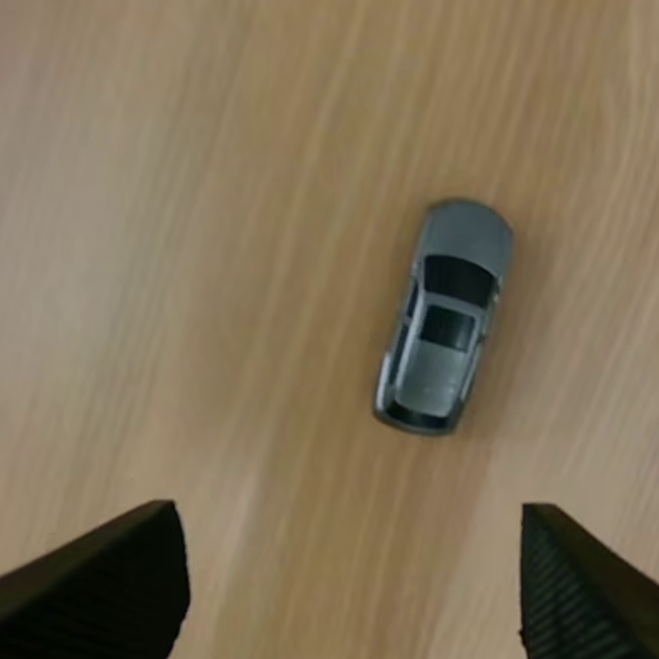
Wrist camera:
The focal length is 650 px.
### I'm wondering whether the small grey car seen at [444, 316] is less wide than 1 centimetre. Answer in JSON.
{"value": false}

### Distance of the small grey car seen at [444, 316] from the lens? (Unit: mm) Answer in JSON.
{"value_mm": 176}

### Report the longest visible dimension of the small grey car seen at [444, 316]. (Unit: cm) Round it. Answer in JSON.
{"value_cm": 7}

